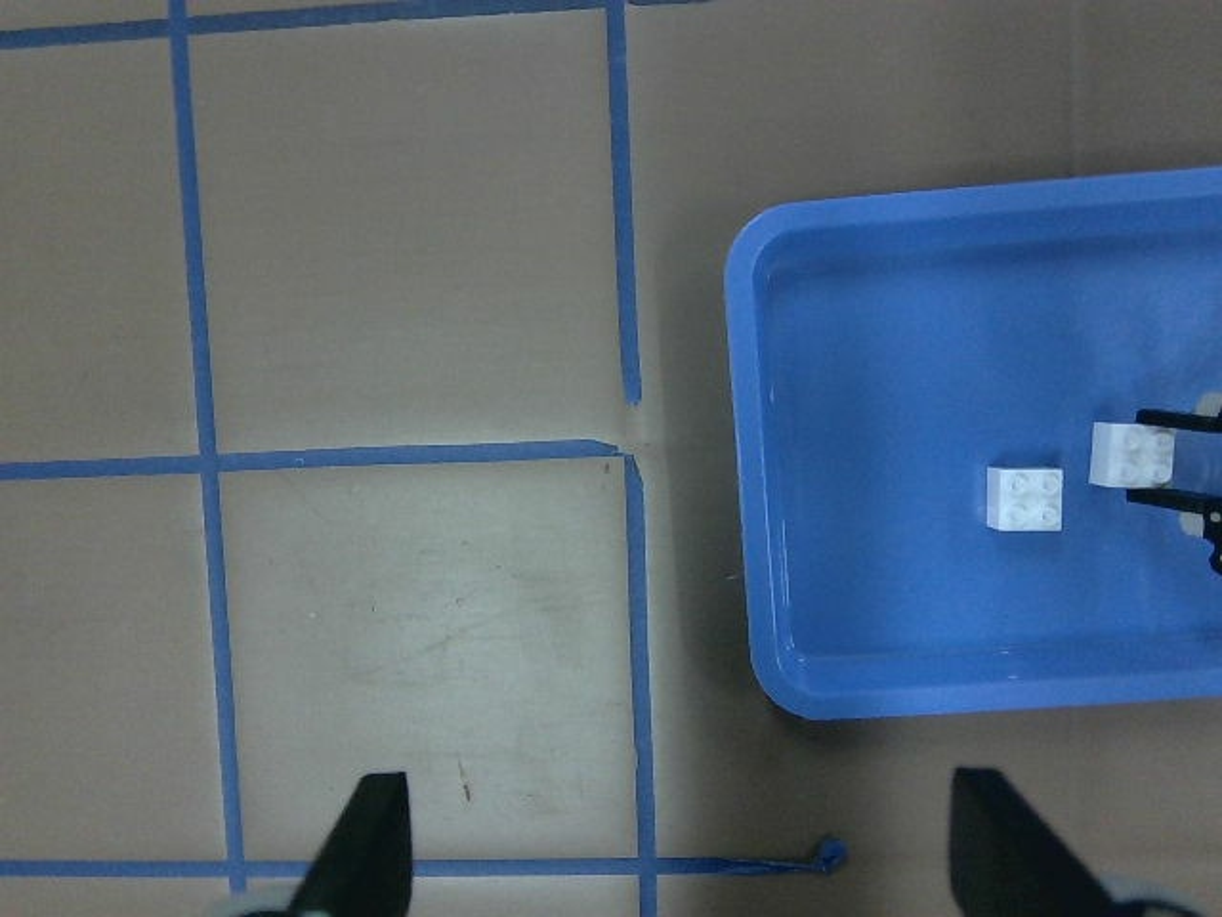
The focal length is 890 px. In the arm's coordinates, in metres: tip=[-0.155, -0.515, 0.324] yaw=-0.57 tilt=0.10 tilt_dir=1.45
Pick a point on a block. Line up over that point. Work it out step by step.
Block: at (1024, 495)
Spot straight below the gripper: (669, 548)
Gap right in the picture ≈ 0.184 m
Gap up in the picture ≈ 0.026 m
Picture right, in the arm's axes = (cos(yaw), sin(yaw)) = (cos(-0.57), sin(-0.57)) = (0.842, -0.540)
Picture up, in the arm's axes = (-sin(yaw), cos(yaw)) = (0.540, 0.842)
Move = gap right · picture right + gap up · picture up = 0.184 · (0.842, -0.540) + 0.026 · (0.540, 0.842) = (0.169, -0.077) m
New position = tip + move = (-0.155, -0.515) + (0.169, -0.077) = (0.014, -0.592) m
Length of the move = √(0.169² + (-0.077)²) = 0.186 m
Lined up before moving (within 0.02 m)? 0.186 ≥ 0.02, so no
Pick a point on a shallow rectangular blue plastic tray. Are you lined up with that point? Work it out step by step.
Shallow rectangular blue plastic tray: at (927, 339)
Spot straight below the gripper: (669, 548)
Gap right in the picture ≈ 0.140 m
Gap up in the picture ≈ 0.111 m
Picture right, in the arm's axes = (cos(yaw), sin(yaw)) = (cos(-0.57), sin(-0.57)) = (0.842, -0.540)
Picture up, in the arm's axes = (-sin(yaw), cos(yaw)) = (0.540, 0.842)
Move = gap right · picture right + gap up · picture up = 0.140 · (0.842, -0.540) + 0.111 · (0.540, 0.842) = (0.178, 0.018) m
New position = tip + move = (-0.155, -0.515) + (0.178, 0.018) = (0.023, -0.497) m
Length of the move = √(0.178² + 0.018²) = 0.179 m
Lined up (within 0.02 m)? 0.179 ≥ 0.02, so no
